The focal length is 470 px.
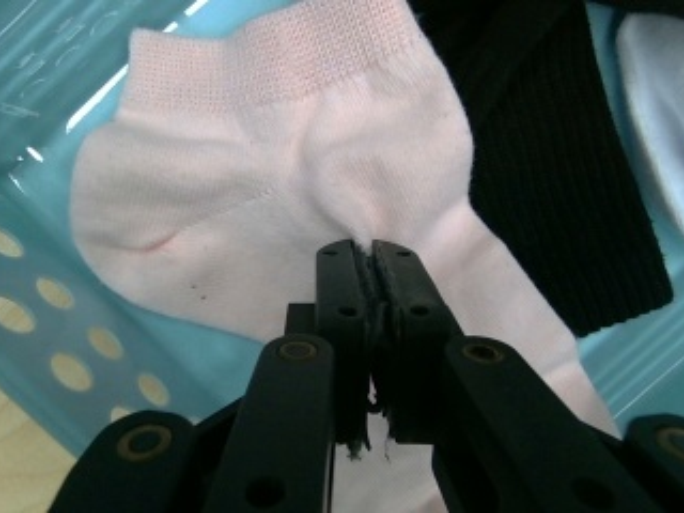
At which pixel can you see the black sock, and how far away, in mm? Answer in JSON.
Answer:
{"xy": [552, 182], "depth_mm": 121}

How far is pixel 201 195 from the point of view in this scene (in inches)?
3.77

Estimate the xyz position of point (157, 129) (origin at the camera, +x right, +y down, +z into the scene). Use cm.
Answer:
(-3.8, -2.6, 9.4)

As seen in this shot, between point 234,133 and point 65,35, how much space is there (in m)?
0.06

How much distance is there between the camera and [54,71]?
0.11 meters

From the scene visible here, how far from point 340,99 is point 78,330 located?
74 millimetres

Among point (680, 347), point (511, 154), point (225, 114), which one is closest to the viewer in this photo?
point (225, 114)

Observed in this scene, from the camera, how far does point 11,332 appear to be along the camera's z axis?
0.265ft

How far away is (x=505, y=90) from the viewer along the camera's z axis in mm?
113

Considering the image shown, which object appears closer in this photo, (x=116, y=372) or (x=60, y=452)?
(x=116, y=372)

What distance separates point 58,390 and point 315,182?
61mm

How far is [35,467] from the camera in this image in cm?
12.6

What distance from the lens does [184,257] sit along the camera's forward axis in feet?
0.33

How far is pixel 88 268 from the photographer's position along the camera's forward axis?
0.12 m

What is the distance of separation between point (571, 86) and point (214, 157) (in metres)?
0.09

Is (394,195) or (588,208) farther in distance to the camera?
(588,208)

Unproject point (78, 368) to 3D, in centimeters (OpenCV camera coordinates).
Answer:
(-5.2, 2.2, 8.8)

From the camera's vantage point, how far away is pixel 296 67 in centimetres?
9.2

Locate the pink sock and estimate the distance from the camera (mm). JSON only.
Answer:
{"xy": [298, 193], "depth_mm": 97}
